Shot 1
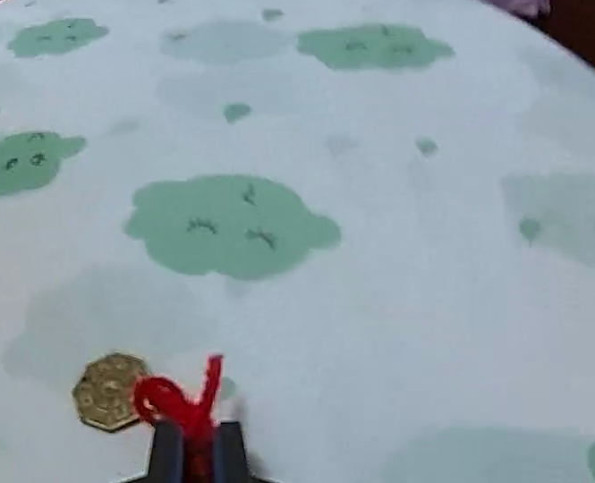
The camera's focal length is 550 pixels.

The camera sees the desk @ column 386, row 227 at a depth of 17.0 centimeters.
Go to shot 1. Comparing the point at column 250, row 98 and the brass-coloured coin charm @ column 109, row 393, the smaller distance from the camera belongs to the brass-coloured coin charm @ column 109, row 393.
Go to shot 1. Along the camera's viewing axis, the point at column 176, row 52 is 25.9 centimeters out.
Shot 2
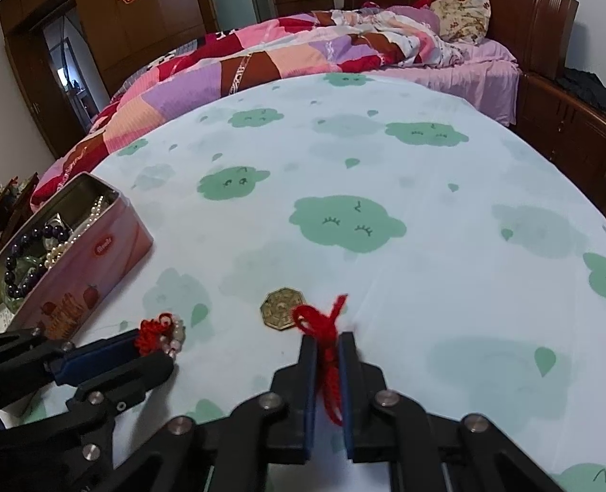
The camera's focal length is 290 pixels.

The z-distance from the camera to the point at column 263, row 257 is 16.8 centimeters.
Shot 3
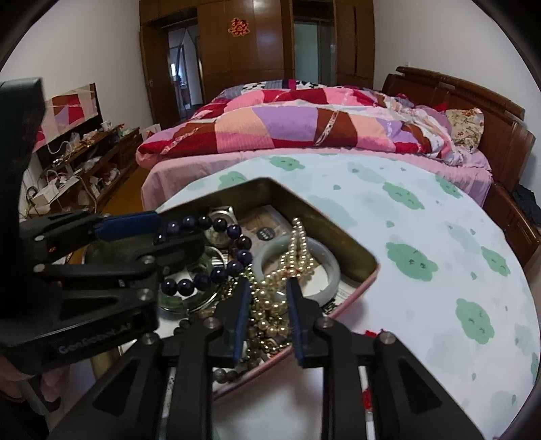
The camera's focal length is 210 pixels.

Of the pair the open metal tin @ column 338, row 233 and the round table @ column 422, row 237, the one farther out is the round table.
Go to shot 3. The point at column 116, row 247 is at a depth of 15.3 centimeters.
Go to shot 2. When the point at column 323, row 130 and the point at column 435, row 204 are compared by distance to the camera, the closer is the point at column 435, row 204.
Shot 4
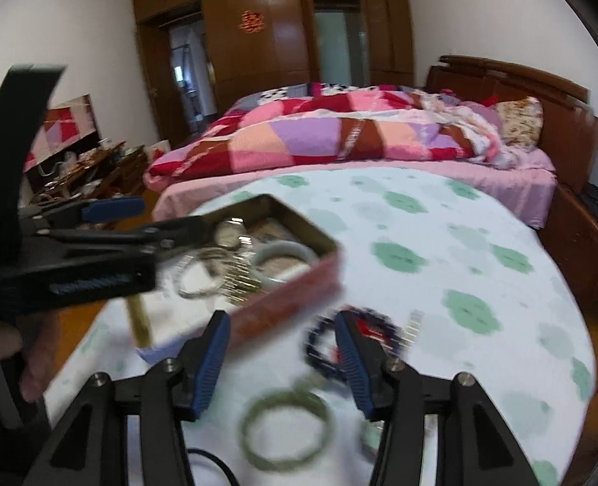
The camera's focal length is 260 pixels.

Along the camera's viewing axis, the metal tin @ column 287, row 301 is 21.0 centimeters out.
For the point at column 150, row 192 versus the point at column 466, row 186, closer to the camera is the point at column 466, row 186.
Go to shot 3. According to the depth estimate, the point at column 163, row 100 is 272.1 centimeters from the camera.
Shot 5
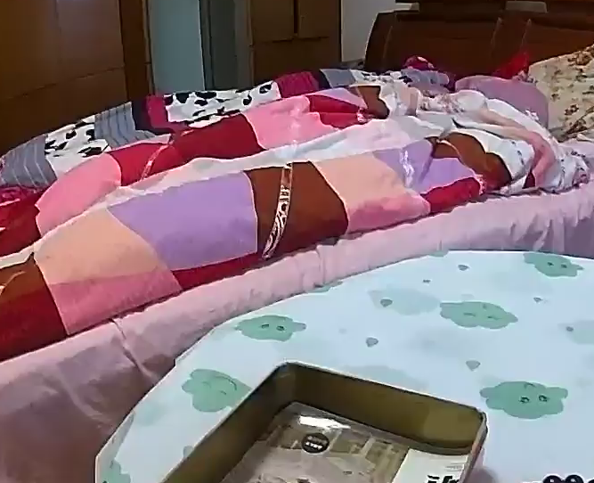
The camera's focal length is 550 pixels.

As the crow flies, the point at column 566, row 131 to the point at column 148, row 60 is 233.0 centimeters.
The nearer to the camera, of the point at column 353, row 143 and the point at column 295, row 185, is the point at column 295, row 185.
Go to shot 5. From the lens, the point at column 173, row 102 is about 218.0 centimeters away.
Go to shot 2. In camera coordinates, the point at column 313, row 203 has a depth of 19.0 centimeters.
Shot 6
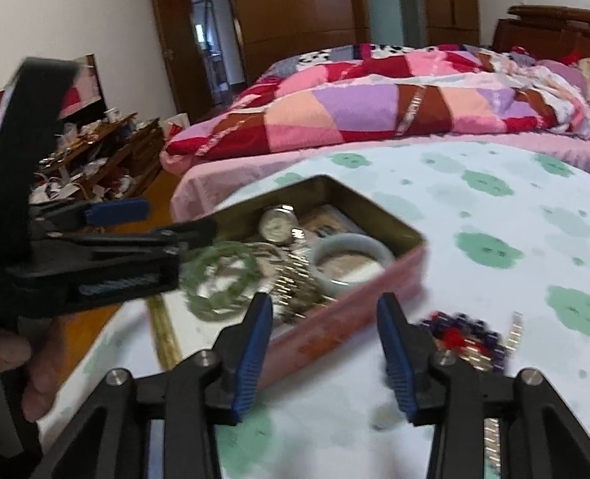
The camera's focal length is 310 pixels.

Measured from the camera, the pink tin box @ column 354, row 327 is 19.8 centimeters away.
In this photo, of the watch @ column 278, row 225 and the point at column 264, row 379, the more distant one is the watch @ column 278, row 225.
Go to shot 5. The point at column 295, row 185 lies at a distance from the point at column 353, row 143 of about 26.7 centimeters.
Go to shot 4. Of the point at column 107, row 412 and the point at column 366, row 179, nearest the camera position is the point at column 107, row 412.
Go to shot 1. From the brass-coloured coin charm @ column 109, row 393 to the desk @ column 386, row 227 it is 9.6 centimeters.
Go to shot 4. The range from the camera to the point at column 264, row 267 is 27.7 centimeters.
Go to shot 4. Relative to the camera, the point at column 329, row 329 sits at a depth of 21.1 centimeters.
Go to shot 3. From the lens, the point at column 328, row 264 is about 16.9 centimeters away.
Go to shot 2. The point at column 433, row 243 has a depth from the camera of 14.8 centimeters.
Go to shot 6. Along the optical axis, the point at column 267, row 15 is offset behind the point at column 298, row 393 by 235.9 centimeters.
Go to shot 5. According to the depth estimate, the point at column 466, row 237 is 110.2 centimeters from the camera.
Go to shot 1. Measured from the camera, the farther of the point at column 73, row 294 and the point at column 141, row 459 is the point at column 73, row 294.
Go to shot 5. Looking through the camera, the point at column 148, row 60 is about 297.4 centimeters away.
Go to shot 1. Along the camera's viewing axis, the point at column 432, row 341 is 14.1 centimeters out.
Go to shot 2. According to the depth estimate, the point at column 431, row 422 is 6.5 centimeters from the camera.
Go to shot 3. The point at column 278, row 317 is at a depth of 12.8 centimeters.
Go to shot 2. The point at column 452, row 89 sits 85.0 centimeters from the camera.
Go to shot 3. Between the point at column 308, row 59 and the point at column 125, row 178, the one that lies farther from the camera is the point at column 308, row 59.
